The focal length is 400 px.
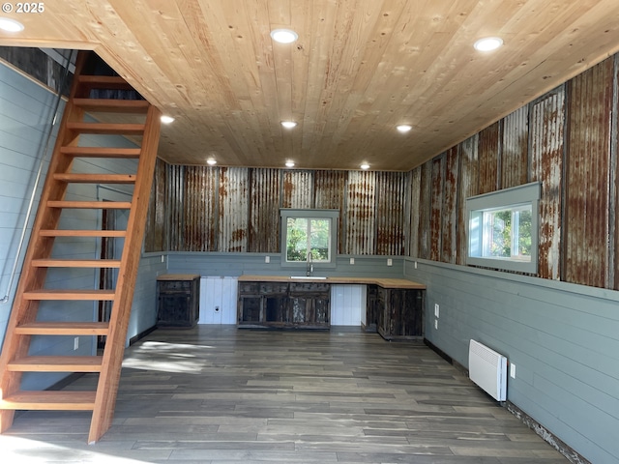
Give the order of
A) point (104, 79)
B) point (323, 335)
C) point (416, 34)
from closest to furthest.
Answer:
point (416, 34)
point (104, 79)
point (323, 335)

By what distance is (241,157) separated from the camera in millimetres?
6332

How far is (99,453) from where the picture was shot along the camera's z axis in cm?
276

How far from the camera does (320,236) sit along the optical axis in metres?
7.32

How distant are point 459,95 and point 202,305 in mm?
5570

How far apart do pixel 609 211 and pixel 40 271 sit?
4314 mm

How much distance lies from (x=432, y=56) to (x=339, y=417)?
2.96 metres

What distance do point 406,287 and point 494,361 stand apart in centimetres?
242

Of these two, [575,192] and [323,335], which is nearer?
[575,192]

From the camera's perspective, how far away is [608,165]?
2.62 m

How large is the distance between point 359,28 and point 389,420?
3023 mm

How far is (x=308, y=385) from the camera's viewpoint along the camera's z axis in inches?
165

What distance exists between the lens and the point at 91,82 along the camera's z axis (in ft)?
12.7

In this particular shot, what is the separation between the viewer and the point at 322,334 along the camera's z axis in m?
6.48

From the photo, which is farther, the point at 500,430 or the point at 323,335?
the point at 323,335

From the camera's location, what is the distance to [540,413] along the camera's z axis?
3225 millimetres

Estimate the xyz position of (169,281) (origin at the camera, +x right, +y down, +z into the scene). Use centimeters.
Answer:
(-233, 83, 661)

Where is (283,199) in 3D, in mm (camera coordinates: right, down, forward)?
(-471, -595, 7281)

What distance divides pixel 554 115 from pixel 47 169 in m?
4.33

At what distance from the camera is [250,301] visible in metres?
6.71

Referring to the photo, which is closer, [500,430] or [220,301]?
[500,430]

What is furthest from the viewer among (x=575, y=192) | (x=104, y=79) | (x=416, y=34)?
(x=104, y=79)

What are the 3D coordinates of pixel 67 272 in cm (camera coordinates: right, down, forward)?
(-244, 40, 399)
